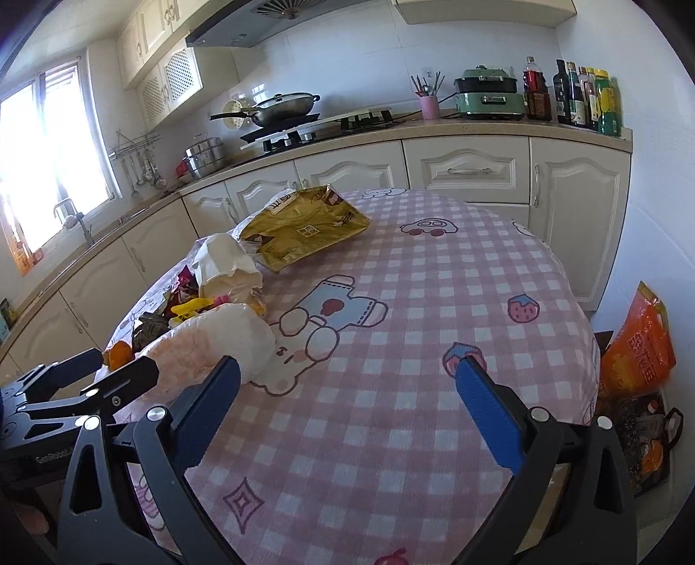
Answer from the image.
Operator: what's the real distance pixel 477,473 to pixel 222,462
[A] 9.8 inches
[B] 5.7 inches
Robot: [B]
Operator: If I'm looking through this camera, how far away is pixel 332,155?
[A] 67.4 inches
[B] 134.4 inches
[C] 17.0 inches
[D] 33.8 inches
Robot: [D]
Operator: What's the distance from my viewpoint to pixel 222,462?
[A] 13.1 inches
[B] 5.0 inches
[C] 8.1 inches
[D] 21.3 inches
Robot: [B]
Operator: From the camera, how far is pixel 265,98?
[A] 33.5 inches
[B] 52.0 inches
Robot: [B]
Operator: Find the depth of pixel 506,402.
[A] 2.9 inches
[B] 1.6 inches
Robot: [A]
Operator: Estimate how far from the lens pixel 477,473 is.
[A] 2.4 inches
[B] 3.7 inches
Robot: [B]
Operator: What distance separates pixel 218,221 from the camera?
[A] 220.4 inches
[B] 105.4 inches
[C] 50.4 inches
[D] 24.1 inches
Robot: [C]
Operator: Depth reading at pixel 158,256?
[A] 46.3 inches
[B] 95.7 inches
[C] 66.6 inches
Robot: [A]
